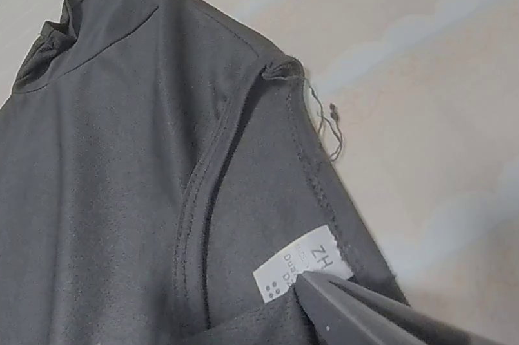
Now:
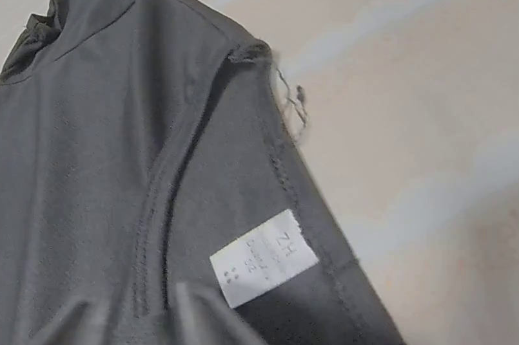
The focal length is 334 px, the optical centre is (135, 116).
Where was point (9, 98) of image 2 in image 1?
[26, 106]
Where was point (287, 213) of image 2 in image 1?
[324, 229]
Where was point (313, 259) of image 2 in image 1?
[349, 274]
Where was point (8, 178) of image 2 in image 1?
[31, 191]
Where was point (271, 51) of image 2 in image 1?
[303, 68]
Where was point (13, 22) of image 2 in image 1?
[20, 27]
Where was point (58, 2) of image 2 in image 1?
[71, 8]
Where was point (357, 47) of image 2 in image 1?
[386, 65]
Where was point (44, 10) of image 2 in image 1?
[56, 16]
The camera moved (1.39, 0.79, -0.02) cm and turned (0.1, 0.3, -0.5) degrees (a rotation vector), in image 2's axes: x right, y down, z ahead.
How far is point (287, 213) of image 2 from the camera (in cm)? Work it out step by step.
Same point in image 1: (324, 229)
Lens distortion: too large to triangulate
Depth ≈ 9.9 cm
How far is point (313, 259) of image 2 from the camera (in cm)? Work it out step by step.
Same point in image 1: (349, 274)
Lens distortion: too large to triangulate
Depth ≈ 8.6 cm
